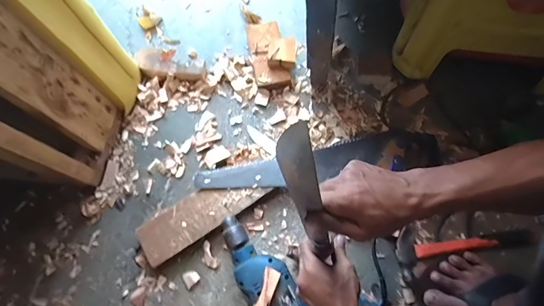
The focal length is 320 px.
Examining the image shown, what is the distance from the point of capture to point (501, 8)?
51.5 centimetres

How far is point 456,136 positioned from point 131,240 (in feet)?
2.273

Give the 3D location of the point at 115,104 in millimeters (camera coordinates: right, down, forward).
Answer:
(-329, -104, 699)

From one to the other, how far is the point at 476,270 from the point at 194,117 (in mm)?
633

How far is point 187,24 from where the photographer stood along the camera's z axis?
0.819 m

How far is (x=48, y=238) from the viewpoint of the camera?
0.672 meters

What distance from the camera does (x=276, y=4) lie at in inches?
32.74

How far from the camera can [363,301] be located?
0.560 meters

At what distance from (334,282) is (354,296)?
0.107 ft

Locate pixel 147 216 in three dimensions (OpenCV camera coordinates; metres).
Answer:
(-0.246, 0.126, 0.670)

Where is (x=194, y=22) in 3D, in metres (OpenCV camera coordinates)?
(-0.198, -0.335, 0.823)

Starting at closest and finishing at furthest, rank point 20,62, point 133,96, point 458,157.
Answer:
point 20,62
point 458,157
point 133,96

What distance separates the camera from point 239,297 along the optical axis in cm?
60.4

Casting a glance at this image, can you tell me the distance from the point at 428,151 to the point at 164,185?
0.551 m

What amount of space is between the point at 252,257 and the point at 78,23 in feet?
1.666

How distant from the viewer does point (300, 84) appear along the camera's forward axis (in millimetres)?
735

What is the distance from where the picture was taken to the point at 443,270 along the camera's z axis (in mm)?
562

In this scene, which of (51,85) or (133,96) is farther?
(133,96)

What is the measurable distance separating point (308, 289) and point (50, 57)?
1.782 ft

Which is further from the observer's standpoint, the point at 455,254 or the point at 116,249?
the point at 116,249

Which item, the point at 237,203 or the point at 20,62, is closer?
the point at 20,62

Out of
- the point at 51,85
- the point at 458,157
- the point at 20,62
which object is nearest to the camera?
the point at 20,62

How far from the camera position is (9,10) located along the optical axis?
463 mm
